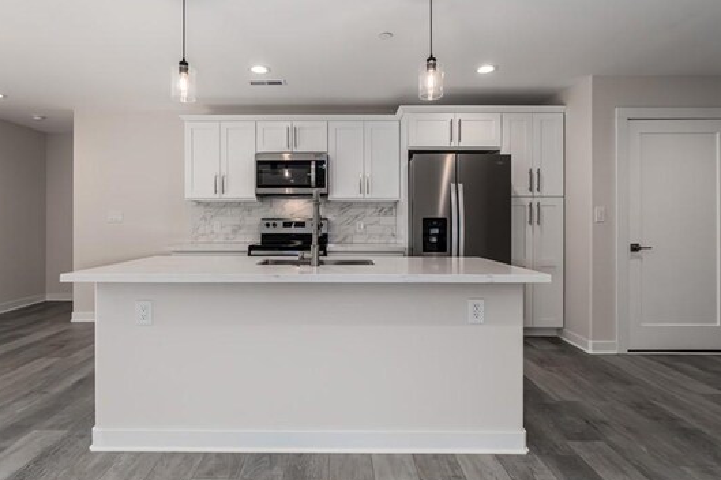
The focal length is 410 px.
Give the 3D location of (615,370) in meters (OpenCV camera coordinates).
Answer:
(1.91, 0.97, 3.25)

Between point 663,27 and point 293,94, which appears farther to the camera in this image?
point 293,94

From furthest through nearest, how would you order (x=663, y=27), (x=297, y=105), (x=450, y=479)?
1. (x=297, y=105)
2. (x=663, y=27)
3. (x=450, y=479)

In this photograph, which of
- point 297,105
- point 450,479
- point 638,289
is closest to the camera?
point 450,479

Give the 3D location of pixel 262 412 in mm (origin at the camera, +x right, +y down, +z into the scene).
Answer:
(-485, 842, 2042)

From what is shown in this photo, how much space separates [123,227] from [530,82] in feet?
14.5

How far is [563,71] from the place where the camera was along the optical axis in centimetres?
347

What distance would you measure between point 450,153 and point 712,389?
8.60ft

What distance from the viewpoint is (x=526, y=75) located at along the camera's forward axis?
11.7 feet

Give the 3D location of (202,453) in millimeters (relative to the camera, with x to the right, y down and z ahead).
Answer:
(-762, 1018, 1991)

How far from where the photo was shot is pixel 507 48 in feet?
9.81

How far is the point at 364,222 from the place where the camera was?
15.0 ft

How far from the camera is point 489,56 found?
3135 mm

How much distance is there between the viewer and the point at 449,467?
193 cm

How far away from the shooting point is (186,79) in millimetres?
2081

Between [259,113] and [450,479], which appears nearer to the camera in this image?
[450,479]

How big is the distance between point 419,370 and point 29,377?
2.77 metres

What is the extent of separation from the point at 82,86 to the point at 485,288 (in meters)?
3.92

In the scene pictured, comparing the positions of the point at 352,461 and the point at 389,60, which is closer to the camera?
the point at 352,461

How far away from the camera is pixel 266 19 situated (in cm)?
248

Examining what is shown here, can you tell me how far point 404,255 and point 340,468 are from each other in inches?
90.6

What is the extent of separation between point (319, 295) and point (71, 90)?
3.51m

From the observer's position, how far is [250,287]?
2.02 metres
